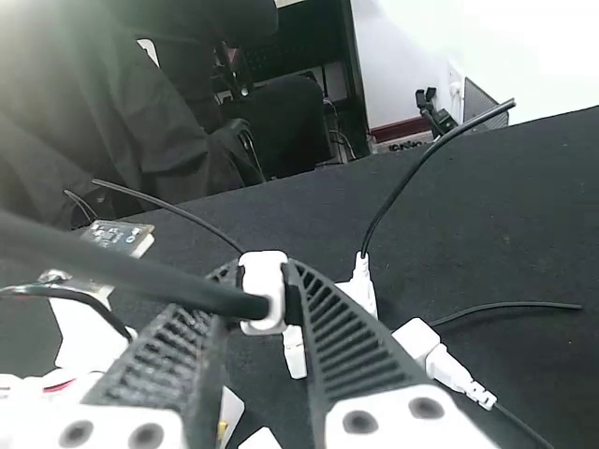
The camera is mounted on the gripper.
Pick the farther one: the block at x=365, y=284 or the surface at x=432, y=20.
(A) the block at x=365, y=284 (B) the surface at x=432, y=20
B
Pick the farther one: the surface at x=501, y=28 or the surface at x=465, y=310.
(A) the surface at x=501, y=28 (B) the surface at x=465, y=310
A
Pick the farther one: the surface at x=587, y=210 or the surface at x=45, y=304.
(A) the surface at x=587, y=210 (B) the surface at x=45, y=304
B
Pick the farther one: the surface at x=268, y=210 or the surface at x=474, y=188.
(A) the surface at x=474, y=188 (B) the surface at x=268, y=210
B
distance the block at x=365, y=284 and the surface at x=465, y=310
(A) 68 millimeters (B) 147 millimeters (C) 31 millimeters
A
